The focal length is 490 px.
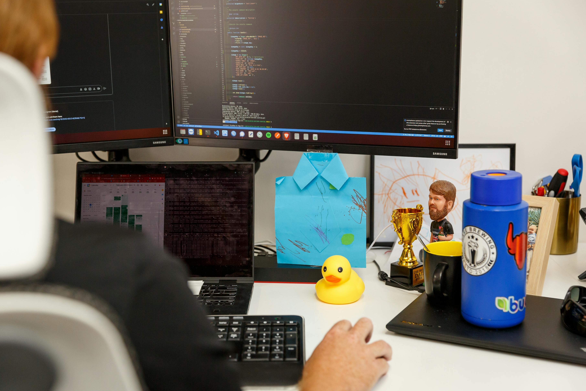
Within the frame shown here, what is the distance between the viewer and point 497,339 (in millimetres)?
709

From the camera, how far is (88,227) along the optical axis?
36 cm

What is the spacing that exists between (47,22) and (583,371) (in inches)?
28.6

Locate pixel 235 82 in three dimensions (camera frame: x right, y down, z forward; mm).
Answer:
(-119, -232, 1010)

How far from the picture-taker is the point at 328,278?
35.1 inches

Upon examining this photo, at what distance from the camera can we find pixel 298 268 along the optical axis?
1036 mm

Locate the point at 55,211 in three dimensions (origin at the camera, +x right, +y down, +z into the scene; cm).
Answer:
(-54, 4, 111)

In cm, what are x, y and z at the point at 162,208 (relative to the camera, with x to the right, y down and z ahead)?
(-27, 3, 102)

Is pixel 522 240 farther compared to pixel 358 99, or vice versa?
pixel 358 99

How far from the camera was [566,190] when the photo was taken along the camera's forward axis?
3.67 ft

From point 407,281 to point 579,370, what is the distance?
356 millimetres

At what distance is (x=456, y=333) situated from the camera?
728 millimetres

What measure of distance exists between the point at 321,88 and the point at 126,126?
0.42m

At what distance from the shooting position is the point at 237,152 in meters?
1.21

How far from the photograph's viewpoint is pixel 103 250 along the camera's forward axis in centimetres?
34

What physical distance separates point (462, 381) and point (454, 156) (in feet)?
1.40

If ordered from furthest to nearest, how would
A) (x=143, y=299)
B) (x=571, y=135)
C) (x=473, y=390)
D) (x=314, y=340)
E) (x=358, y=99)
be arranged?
(x=571, y=135) → (x=358, y=99) → (x=314, y=340) → (x=473, y=390) → (x=143, y=299)

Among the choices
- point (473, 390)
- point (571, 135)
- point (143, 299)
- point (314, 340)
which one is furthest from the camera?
point (571, 135)

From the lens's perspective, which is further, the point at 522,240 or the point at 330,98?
the point at 330,98

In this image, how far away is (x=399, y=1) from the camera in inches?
34.9

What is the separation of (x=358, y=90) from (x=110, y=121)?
0.51 meters

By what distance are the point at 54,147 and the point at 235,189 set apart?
0.37m
